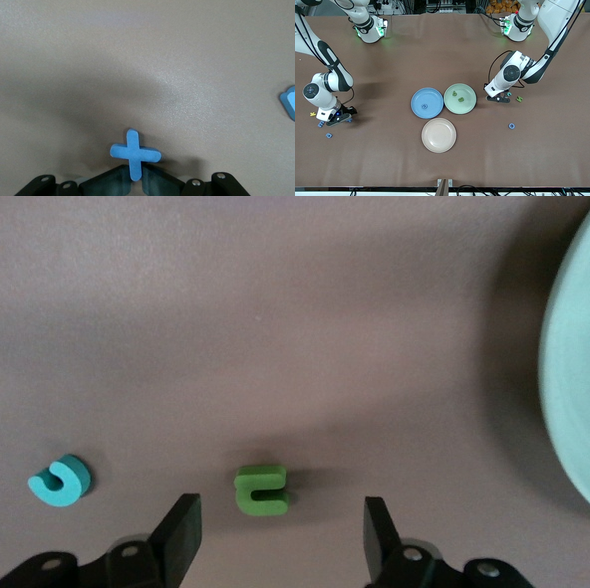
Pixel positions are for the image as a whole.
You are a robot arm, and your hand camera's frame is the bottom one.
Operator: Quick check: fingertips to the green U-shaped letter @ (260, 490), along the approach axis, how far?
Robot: The approach-axis offset between the TCP and the green U-shaped letter @ (260, 490) is 0.023 meters.
